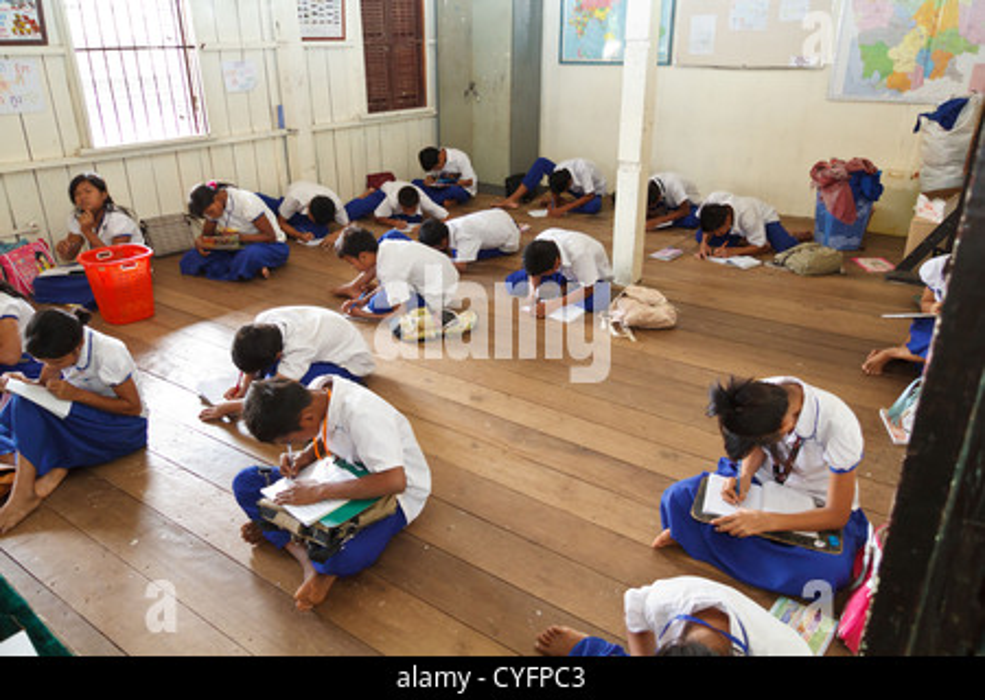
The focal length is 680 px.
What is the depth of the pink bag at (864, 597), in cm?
188.2
